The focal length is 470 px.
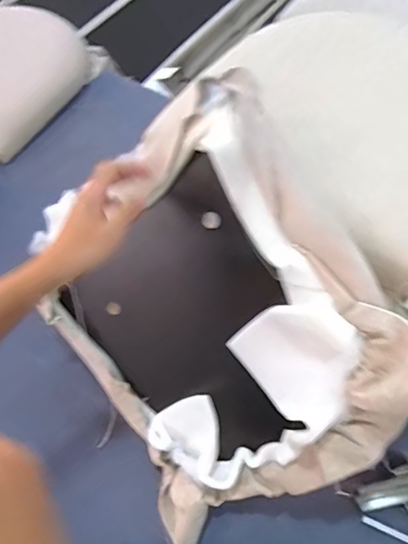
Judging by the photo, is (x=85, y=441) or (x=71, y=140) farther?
(x=71, y=140)

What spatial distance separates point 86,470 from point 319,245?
0.51 metres

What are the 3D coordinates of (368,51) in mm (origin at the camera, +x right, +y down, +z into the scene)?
(240, -320, 711)

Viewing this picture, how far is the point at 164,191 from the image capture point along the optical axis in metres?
0.62

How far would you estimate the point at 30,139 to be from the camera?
3.832 feet

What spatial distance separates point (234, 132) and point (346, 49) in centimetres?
30.4

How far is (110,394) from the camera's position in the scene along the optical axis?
2.403ft

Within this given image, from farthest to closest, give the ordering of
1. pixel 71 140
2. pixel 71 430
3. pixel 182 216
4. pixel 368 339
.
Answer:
pixel 71 140, pixel 71 430, pixel 182 216, pixel 368 339

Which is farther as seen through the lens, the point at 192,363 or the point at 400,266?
the point at 192,363

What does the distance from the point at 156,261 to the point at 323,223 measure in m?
0.25

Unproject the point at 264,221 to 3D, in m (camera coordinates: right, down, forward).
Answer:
(0.070, -0.057, 0.549)

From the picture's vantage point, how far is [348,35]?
28.79 inches

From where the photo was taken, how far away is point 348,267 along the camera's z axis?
544mm

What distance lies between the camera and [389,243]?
573mm

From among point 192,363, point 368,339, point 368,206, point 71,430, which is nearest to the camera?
point 368,339

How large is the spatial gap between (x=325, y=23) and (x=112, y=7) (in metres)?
1.55

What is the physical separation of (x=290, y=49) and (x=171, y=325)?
44.4 centimetres

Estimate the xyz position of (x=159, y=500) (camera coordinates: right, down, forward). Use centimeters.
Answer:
(-6.6, 34.0, 68.1)

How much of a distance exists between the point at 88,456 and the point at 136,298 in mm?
273

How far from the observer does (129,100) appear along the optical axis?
52.68 inches

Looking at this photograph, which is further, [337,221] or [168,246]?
[168,246]

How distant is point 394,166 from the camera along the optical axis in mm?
612

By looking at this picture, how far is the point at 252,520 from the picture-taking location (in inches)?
27.06
